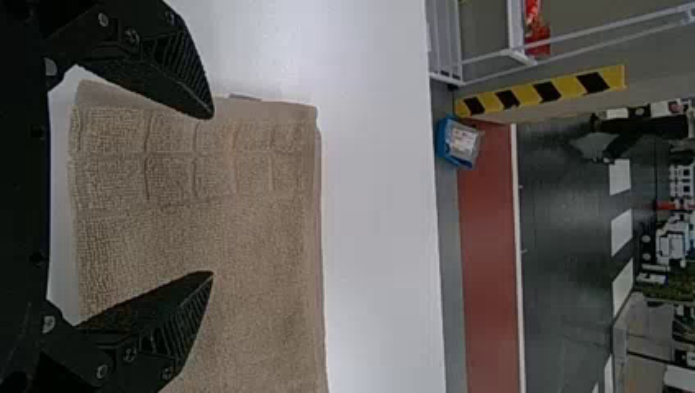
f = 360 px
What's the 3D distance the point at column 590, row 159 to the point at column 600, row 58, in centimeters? 365.8 centimeters
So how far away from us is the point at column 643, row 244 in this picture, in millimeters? 7461 millimeters
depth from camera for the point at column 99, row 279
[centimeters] 19.3 centimeters
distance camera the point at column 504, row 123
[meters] 2.617 meters
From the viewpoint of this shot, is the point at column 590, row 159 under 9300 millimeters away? Yes
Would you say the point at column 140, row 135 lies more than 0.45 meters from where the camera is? No
